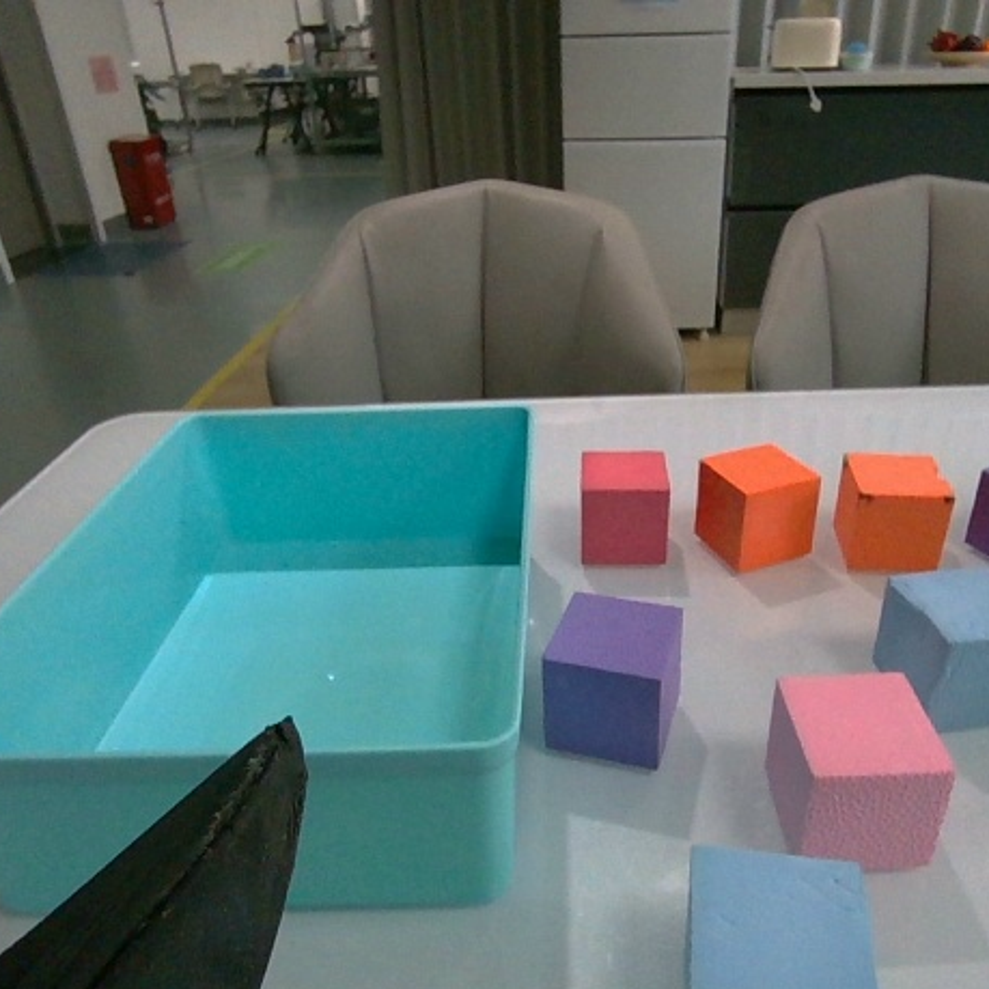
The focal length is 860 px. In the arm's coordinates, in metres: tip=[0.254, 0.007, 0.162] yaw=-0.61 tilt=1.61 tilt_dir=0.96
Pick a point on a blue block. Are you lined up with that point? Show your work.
Blue block: pixel (781, 938)
Where the gripper would land if lowered straight down: below the picture
Error right in the picture ≈ 0.071 m
Error up in the picture ≈ 0.107 m
Picture right, in the arm's axes = (cos(yaw), sin(yaw)) = (cos(-0.61), sin(-0.61)) = (0.820, -0.573)
Picture up, in the arm's axes = (-sin(yaw), cos(yaw)) = (0.573, 0.820)
Move = error right × picture right + error up × picture up = 0.071 × (0.820, -0.573) + 0.107 × (0.573, 0.820) = (0.120, 0.047) m
Target = tip + move = (0.254, 0.007) + (0.120, 0.047) = (0.374, 0.054) m
Distance to move = √(0.120² + 0.047²) = 0.129 m
Lined up (within 0.02 m)? 0.129 ≥ 0.02, so no
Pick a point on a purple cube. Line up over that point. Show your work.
Purple cube: pixel (613, 656)
Where the gripper would land if lowered straight down: below the picture
Error right in the picture ≈ 0.024 m
Error up in the picture ≈ 0.255 m
Picture right, in the arm's axes = (cos(yaw), sin(yaw)) = (cos(-0.61), sin(-0.61)) = (0.820, -0.573)
Picture up, in the arm's axes = (-sin(yaw), cos(yaw)) = (0.573, 0.820)
Move = error right × picture right + error up × picture up = 0.024 × (0.820, -0.573) + 0.255 × (0.573, 0.820) = (0.166, 0.195) m
Target = tip + move = (0.254, 0.007) + (0.166, 0.195) = (0.420, 0.202) m
Distance to move = √(0.166² + 0.195²) = 0.256 m
Lined up before the move (within 0.02 m)? 0.256 ≥ 0.02, so no
